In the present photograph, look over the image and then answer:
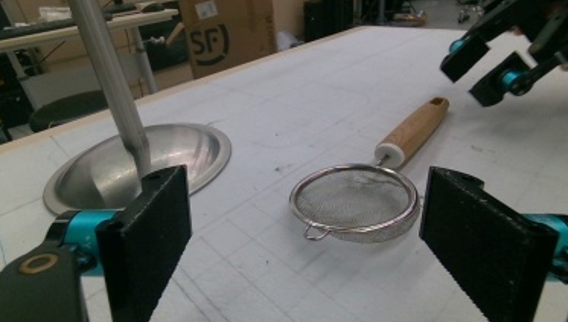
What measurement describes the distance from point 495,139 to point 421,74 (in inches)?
6.83

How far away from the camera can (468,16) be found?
12.691 feet

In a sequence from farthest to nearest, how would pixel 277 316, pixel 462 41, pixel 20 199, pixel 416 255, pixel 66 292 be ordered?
pixel 462 41 → pixel 20 199 → pixel 416 255 → pixel 277 316 → pixel 66 292

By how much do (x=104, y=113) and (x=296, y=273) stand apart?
34.1cm

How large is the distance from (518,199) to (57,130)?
425mm

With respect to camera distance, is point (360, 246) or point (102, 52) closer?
point (360, 246)

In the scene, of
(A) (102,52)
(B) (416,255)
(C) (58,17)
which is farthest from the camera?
(C) (58,17)

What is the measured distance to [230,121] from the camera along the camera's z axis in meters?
0.334

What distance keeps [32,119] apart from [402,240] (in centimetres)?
120.2

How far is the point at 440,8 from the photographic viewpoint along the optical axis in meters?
4.441

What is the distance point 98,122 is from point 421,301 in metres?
0.365

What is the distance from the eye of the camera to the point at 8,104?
2116mm

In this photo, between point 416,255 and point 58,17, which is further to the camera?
point 58,17

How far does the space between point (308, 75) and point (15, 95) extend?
2455 mm

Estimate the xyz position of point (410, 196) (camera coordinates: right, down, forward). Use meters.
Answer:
(0.072, 0.020, 0.189)

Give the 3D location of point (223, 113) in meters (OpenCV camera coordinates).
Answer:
(-0.065, -0.050, 0.354)

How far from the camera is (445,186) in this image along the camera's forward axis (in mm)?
91

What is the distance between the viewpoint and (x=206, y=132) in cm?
30.9

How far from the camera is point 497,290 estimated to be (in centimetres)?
7.2

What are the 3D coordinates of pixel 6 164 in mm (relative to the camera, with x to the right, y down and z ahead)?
(-257, 3, 297)

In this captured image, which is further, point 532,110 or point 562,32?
point 532,110

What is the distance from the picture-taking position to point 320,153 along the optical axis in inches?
10.30

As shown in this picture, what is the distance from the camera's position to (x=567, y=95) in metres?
0.316
